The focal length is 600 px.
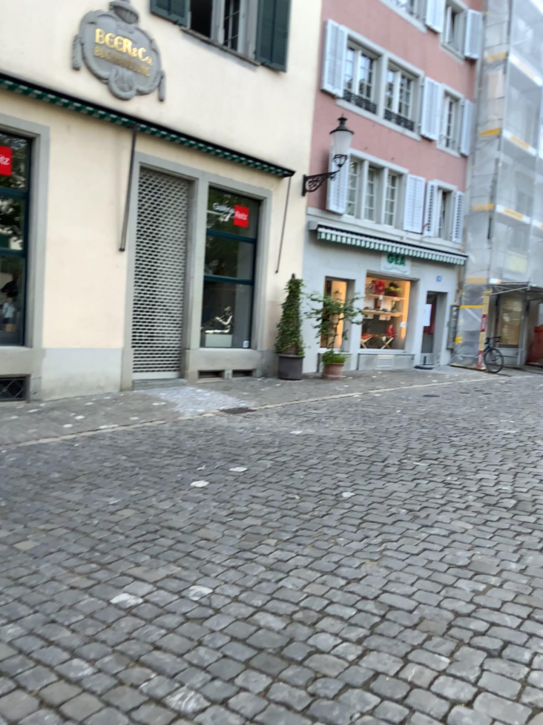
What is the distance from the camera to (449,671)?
2.29 metres

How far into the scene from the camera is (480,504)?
4312mm

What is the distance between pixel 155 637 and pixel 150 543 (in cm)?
111

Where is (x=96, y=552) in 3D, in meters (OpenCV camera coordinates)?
(-1.04, 1.13, 3.53)

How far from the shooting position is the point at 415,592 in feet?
9.66

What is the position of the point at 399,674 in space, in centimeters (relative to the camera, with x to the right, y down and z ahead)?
(48, 119, 227)

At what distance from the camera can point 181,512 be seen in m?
4.23

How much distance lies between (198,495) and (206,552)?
116 cm

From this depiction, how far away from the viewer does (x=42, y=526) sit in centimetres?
394

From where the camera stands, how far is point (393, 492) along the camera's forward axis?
4.60m

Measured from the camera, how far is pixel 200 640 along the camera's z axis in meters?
2.54

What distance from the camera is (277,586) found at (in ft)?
9.94

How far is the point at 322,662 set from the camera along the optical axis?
2357mm

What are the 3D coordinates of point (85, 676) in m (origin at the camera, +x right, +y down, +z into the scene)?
(-0.72, 1.22, 2.30)
